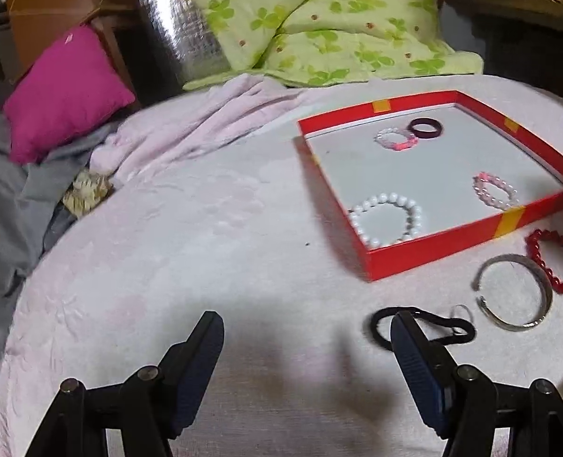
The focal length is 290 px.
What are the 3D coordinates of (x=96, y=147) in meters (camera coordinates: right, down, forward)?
(-0.437, -0.194, 0.559)

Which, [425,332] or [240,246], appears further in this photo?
[240,246]

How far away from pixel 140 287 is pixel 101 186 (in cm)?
36.8

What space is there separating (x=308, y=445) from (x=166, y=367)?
10.4 centimetres

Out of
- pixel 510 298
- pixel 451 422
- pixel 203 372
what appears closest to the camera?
pixel 451 422

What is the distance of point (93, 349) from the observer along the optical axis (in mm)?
215

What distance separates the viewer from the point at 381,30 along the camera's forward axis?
2.115ft

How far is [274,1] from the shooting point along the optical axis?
65.3 cm

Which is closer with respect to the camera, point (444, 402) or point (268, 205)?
point (444, 402)

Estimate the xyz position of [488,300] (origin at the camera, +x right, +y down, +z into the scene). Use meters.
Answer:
(0.139, 0.048, 0.154)

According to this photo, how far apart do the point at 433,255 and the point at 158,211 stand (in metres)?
0.324

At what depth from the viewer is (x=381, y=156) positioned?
0.304 metres

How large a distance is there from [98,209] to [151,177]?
12.1 centimetres

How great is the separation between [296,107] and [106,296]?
0.474 metres

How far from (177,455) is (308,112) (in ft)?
1.734

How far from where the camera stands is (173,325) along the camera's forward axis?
0.213m

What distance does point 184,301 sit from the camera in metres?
0.229

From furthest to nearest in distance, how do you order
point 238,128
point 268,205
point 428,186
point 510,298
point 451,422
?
point 238,128 > point 268,205 > point 428,186 > point 510,298 > point 451,422

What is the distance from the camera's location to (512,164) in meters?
0.239

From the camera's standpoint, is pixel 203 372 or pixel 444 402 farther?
pixel 203 372

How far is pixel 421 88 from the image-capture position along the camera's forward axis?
48.6 centimetres

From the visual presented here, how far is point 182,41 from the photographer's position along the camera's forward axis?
816 millimetres

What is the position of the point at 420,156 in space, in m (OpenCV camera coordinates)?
(0.152, -0.081, 0.285)
